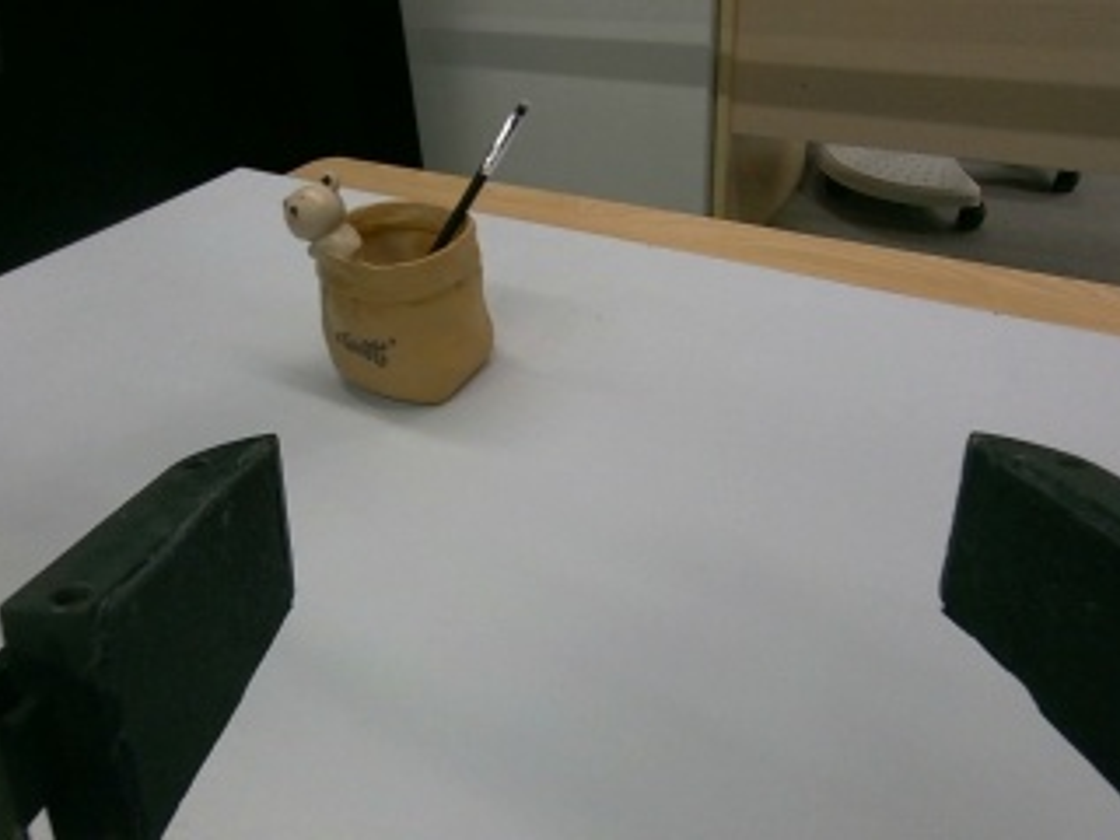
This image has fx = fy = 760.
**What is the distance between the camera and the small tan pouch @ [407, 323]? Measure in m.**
0.343 meters

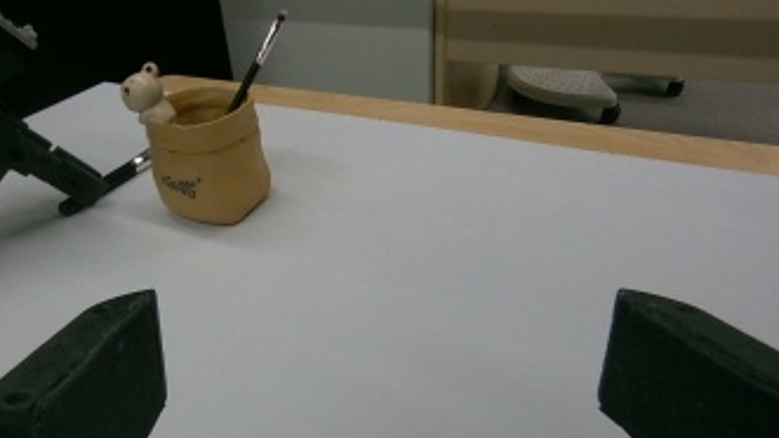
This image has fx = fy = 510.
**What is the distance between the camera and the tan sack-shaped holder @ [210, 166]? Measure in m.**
0.337 meters

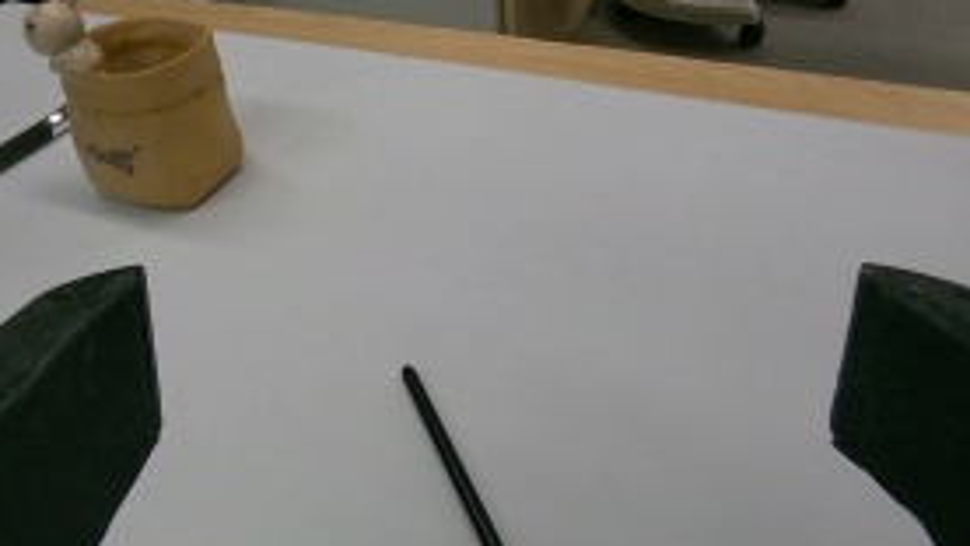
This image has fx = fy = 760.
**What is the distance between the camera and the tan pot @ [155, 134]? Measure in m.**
0.360 meters

